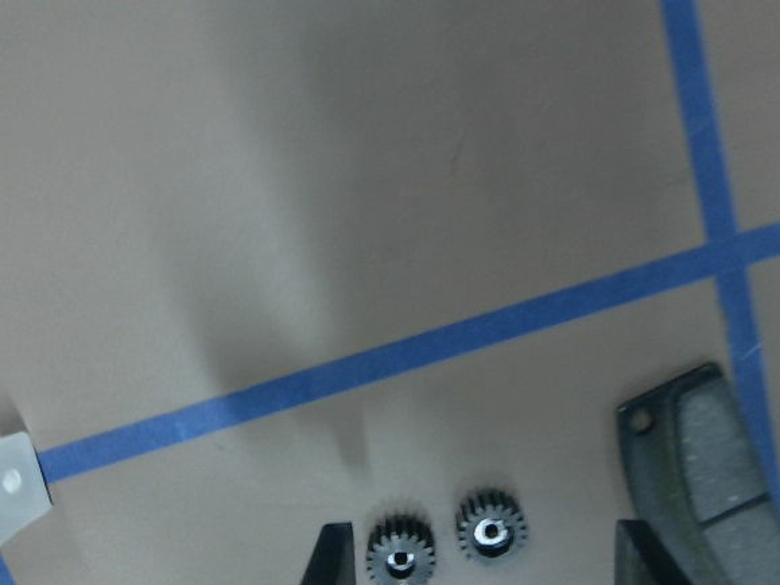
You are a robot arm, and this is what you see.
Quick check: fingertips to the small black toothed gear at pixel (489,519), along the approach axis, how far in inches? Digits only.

1.4

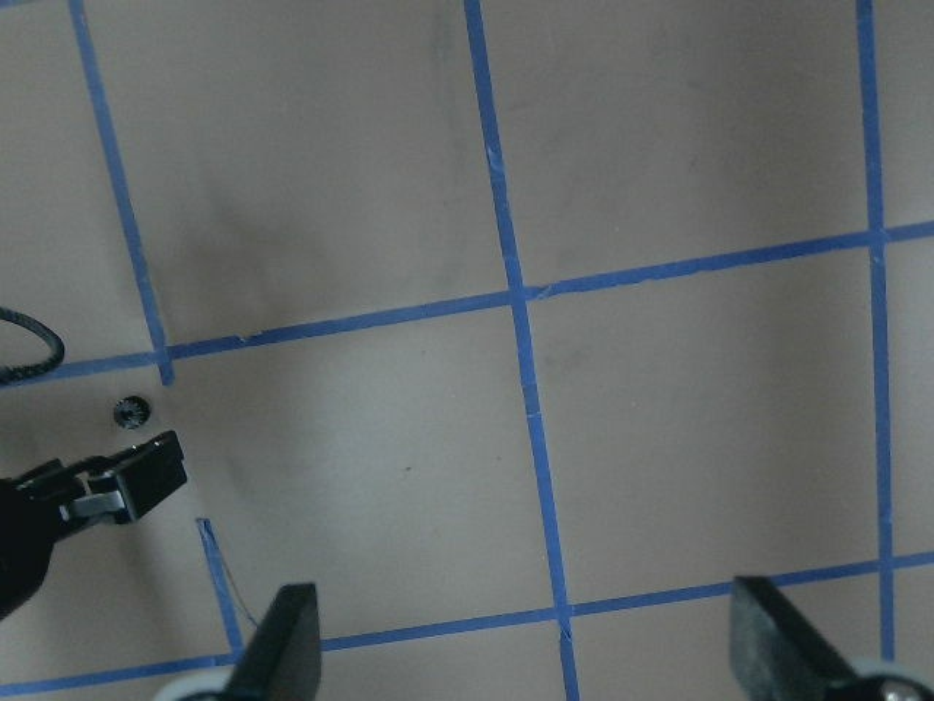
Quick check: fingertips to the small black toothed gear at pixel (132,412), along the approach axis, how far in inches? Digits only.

12.1

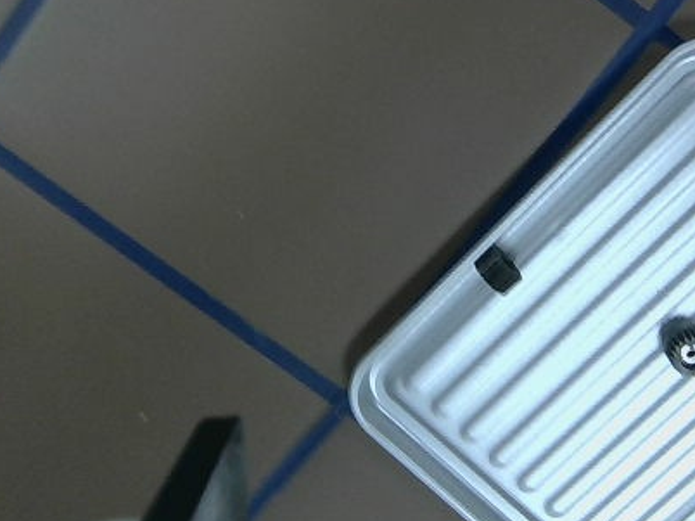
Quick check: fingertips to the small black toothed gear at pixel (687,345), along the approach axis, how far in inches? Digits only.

8.8

